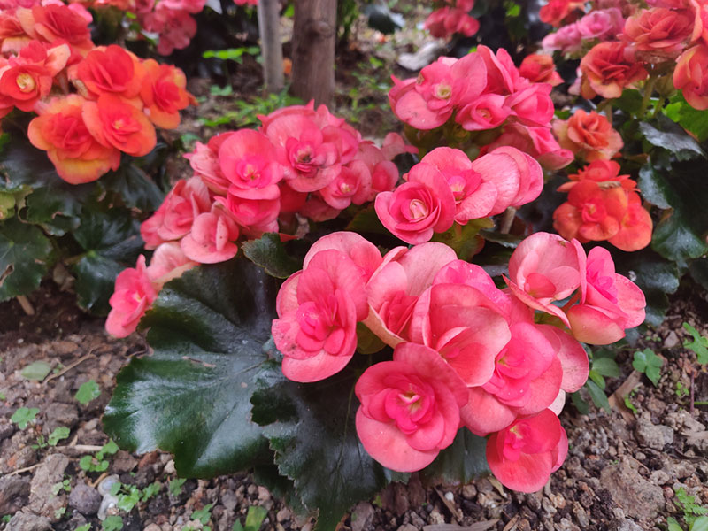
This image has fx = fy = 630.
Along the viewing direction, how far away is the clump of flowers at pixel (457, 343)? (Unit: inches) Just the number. 11.3
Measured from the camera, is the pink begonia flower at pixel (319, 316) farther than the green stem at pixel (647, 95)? nope
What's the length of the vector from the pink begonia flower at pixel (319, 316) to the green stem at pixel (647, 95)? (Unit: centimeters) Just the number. 33.4
